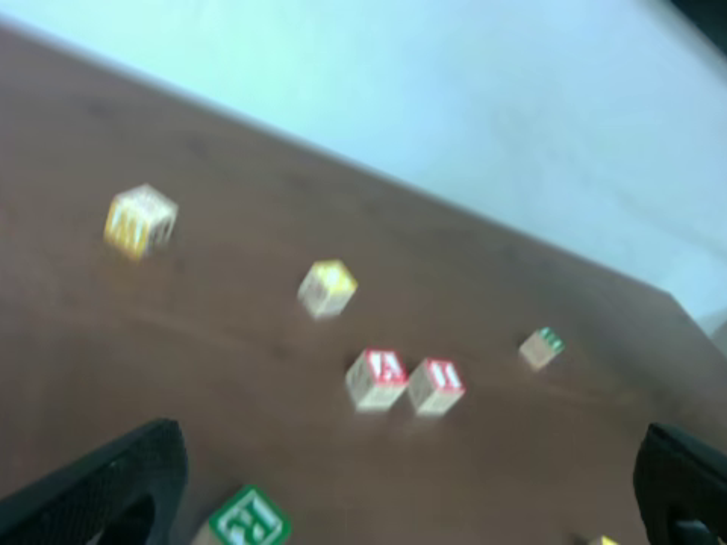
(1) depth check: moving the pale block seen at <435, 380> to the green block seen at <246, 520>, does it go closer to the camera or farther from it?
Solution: closer
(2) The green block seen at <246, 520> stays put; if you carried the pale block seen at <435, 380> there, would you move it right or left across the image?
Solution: left
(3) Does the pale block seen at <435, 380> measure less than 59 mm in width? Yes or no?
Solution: yes
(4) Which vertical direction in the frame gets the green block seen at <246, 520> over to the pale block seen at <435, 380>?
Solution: up
